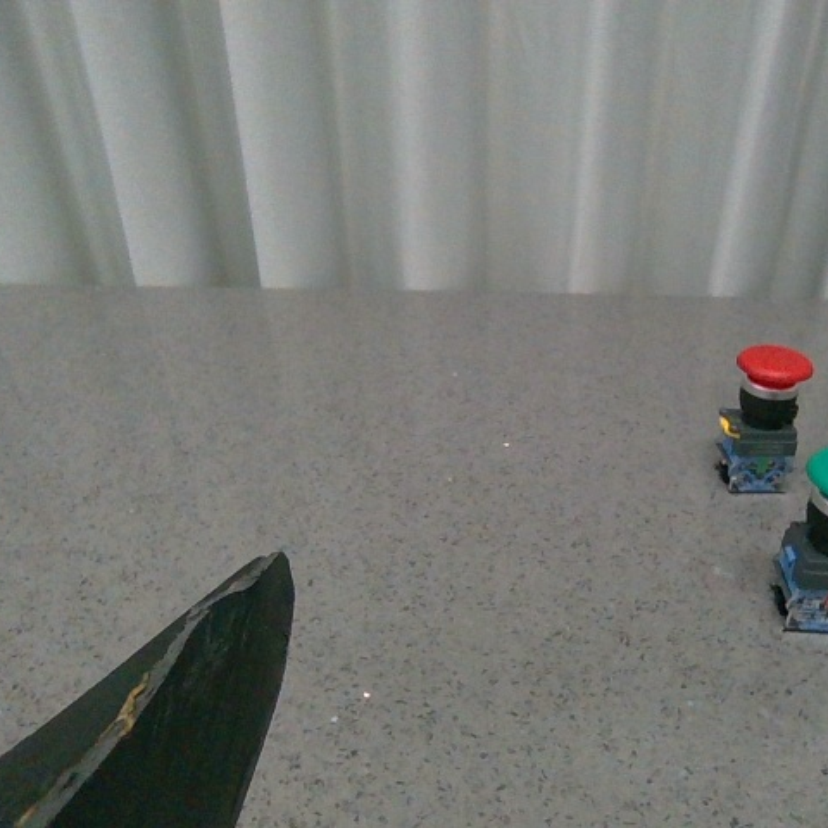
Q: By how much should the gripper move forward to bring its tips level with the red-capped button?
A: 240 millimeters
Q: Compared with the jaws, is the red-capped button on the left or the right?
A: right
